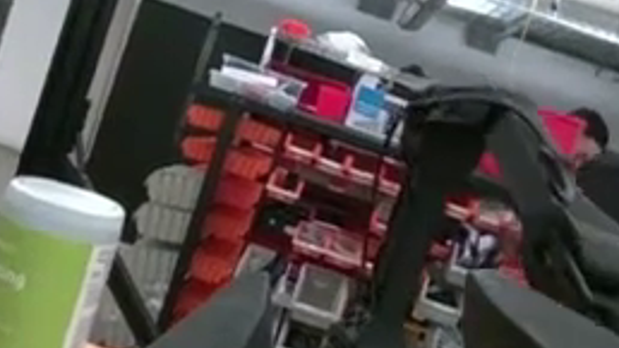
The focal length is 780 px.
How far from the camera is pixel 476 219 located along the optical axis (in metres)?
2.329

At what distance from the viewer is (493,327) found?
0.092 metres

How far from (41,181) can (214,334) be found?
65.4 cm

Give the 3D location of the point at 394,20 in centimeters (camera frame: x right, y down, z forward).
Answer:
(57.3, -103.8, 524.5)

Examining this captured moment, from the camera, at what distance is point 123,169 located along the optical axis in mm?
4624

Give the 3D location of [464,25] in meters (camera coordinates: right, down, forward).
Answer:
(1.047, -1.009, 5.272)

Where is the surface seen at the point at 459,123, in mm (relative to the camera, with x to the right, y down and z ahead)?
(142, -48, 740)

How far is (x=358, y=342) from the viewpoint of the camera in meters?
0.765

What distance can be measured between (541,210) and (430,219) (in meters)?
0.197

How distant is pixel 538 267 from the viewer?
1.834 ft

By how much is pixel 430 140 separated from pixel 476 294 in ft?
2.153

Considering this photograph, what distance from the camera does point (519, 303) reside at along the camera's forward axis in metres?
0.089

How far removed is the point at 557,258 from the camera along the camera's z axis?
54.1cm

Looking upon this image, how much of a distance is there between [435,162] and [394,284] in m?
0.128

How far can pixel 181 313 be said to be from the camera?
276.3 centimetres

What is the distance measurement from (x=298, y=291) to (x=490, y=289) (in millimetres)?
2340

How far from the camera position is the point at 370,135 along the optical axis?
2.438 metres
